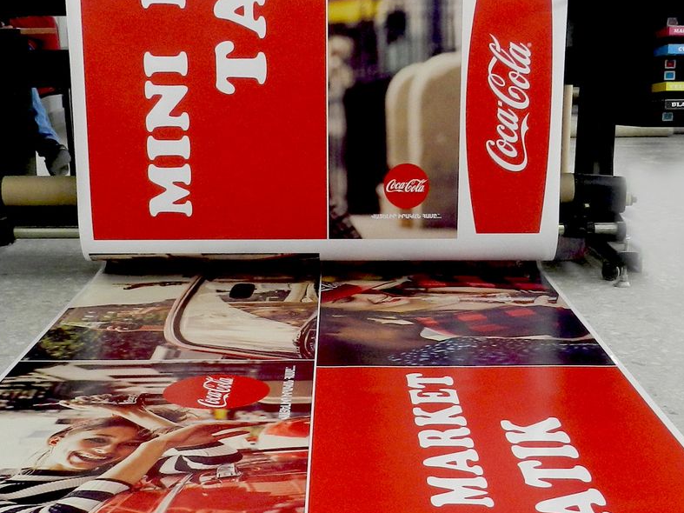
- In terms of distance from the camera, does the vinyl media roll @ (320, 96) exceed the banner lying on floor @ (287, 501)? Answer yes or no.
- yes
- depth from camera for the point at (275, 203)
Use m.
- Somewhere near 2.848 meters.
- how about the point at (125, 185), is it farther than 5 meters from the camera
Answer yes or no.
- no
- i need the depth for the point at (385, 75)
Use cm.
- Its depth is about 279.6 centimeters.
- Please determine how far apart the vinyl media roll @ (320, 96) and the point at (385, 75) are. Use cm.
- Somewhere around 17.0 centimeters.
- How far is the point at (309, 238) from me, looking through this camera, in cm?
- Approximately 287.1 centimeters.
